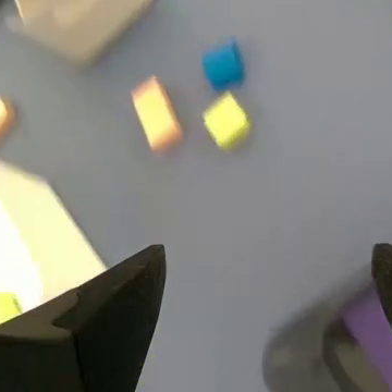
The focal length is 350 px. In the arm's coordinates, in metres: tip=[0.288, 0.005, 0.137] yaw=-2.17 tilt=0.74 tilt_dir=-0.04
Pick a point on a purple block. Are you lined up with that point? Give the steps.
Purple block: pixel (376, 328)
Where the gripper would land, going straight down: (345, 274)
Gap right in the picture ≈ 0.018 m
Gap up in the picture ≈ -0.033 m
Picture right, in the arm's axes = (cos(yaw), sin(yaw)) = (cos(-2.17), sin(-2.17)) = (-0.564, -0.826)
Picture up, in the arm's axes = (-sin(yaw), cos(yaw)) = (0.826, -0.564)
Move = gap right * picture right + gap up * picture up = 0.018 * (-0.564, -0.826) + (-0.033) * (0.826, -0.564) = (-0.037, 0.004) m
Target = tip + move = (0.288, 0.005) + (-0.037, 0.004) = (0.251, 0.009) m
Distance to move = sqrt((-0.037)^2 + 0.004^2) = 0.037 m
Lined up (within 0.02 m)? 0.037 >= 0.02, so no
